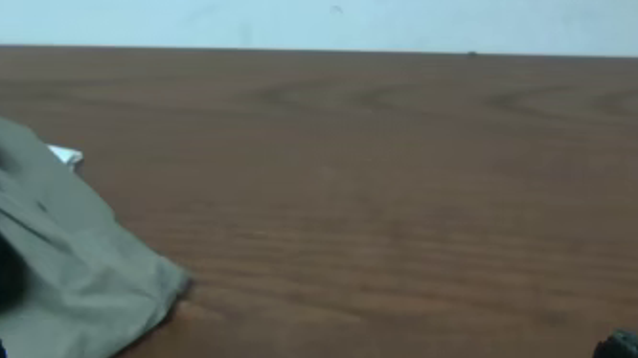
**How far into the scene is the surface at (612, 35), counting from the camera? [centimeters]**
About 60.5 centimeters

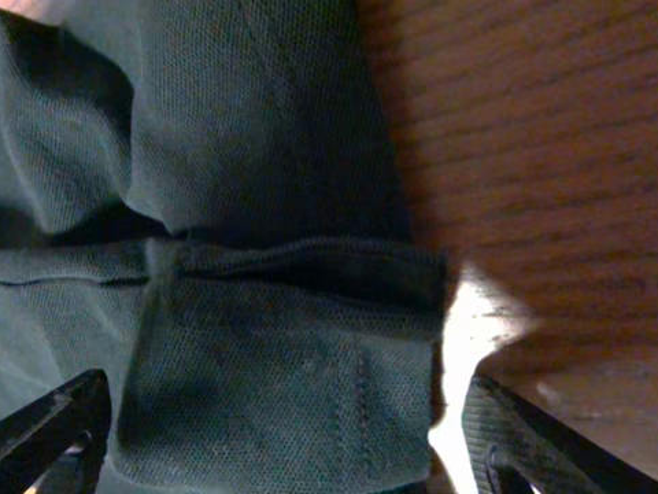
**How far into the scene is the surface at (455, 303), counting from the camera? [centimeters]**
About 9.2 centimeters

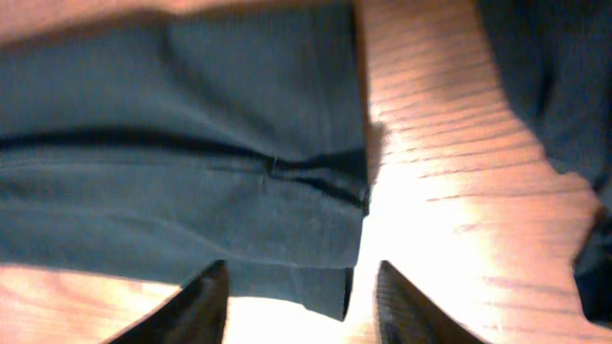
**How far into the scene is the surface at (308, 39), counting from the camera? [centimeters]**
About 13.4 centimeters

